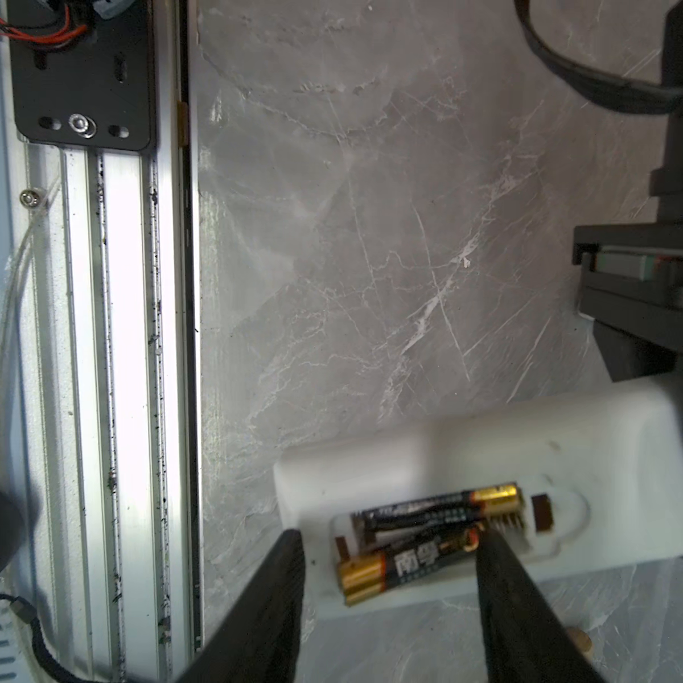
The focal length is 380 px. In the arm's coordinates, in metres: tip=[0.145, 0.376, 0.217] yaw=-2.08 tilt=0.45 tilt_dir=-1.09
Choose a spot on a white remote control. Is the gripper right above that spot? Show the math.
White remote control: at (544, 450)
Where the gripper would land: (383, 524)
Gap right in the picture ≈ 0.039 m
Gap up in the picture ≈ 0.021 m
Picture right, in the arm's axes = (cos(yaw), sin(yaw)) = (cos(-2.08), sin(-2.08)) = (-0.487, -0.873)
Picture up, in the arm's axes = (-sin(yaw), cos(yaw)) = (0.873, -0.487)
Move = gap right × picture right + gap up × picture up = 0.039 × (-0.487, -0.873) + 0.021 × (0.873, -0.487) = (-0.001, -0.044) m
New position = tip + move = (0.145, 0.376) + (-0.001, -0.044) = (0.144, 0.332) m
Length of the move = √((-0.001)² + (-0.044)²) = 0.044 m
Lined up (within 0.02 m)? 0.044 ≥ 0.02, so no
